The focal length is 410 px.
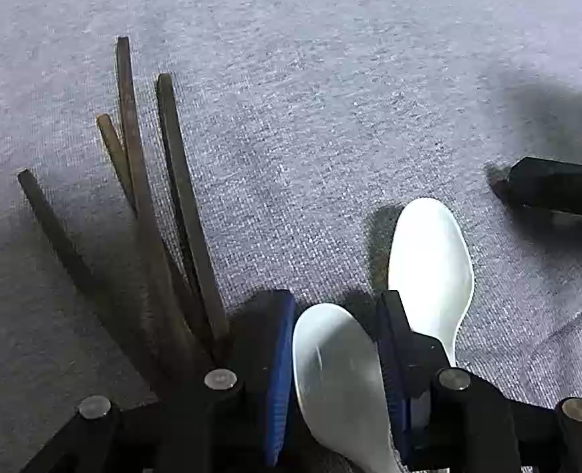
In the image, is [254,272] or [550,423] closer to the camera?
[550,423]

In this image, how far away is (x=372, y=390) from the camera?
119 mm

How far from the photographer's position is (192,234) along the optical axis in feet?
0.459

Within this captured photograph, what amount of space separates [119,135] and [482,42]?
20.0 cm

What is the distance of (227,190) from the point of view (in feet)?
0.488

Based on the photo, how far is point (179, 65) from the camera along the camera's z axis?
17.0 cm

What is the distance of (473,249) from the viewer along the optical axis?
0.148 meters

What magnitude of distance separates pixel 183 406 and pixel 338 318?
2.58 inches

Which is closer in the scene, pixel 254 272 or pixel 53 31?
pixel 254 272

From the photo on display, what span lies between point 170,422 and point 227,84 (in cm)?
14.1

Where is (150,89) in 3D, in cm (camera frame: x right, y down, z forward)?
(-6.3, -6.3, 16.4)

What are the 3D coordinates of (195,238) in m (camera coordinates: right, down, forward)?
(-0.033, 0.001, 0.139)

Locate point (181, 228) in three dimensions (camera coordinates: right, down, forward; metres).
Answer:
(-0.039, -0.002, 0.142)

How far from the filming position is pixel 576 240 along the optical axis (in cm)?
15.5

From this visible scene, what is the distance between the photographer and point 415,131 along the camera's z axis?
168 mm

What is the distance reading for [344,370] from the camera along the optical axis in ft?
0.397

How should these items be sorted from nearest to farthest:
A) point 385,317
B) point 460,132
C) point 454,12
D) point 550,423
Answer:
point 550,423 < point 385,317 < point 460,132 < point 454,12

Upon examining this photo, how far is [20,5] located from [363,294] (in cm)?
25.5

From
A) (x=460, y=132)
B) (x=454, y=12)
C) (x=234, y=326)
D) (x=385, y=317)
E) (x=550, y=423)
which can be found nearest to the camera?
(x=550, y=423)

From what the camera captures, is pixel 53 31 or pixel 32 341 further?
pixel 53 31

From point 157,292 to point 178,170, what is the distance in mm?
47

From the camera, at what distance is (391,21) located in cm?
19.6

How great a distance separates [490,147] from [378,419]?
0.421ft
